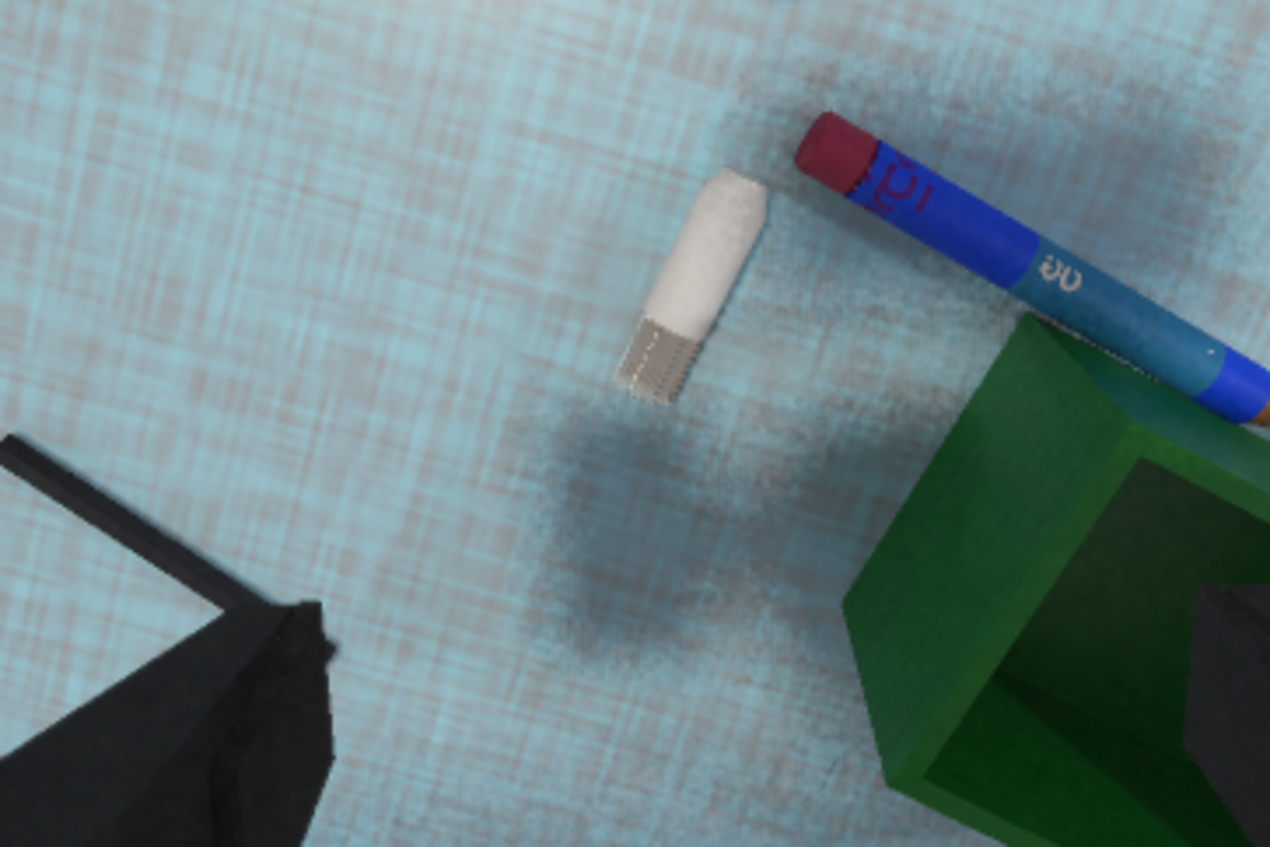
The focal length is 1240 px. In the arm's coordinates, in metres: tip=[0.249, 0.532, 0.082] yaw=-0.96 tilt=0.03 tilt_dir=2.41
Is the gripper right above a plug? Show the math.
Plug: pixel (694, 285)
Going straight down, the gripper lands at: (717, 309)
Error right in the image ≈ -0.005 m
Error up in the image ≈ 0.006 m
Image right, in the arm's axes = (cos(yaw), sin(yaw)) = (cos(-0.96), sin(-0.96)) = (0.574, -0.819)
Image up, in the arm's axes = (-sin(yaw), cos(yaw)) = (0.819, 0.574)
Move = error right × image right + error up × image up = -0.005 × (0.574, -0.819) + 0.006 × (0.819, 0.574) = (0.002, 0.008) m
Goal = tip + move = (0.249, 0.532) + (0.002, 0.008) = (0.251, 0.540) m
Length of the move = √(0.002² + 0.008²) = 0.008 m
Lined up (within 0.02 m)? 0.008 < 0.02, so yes
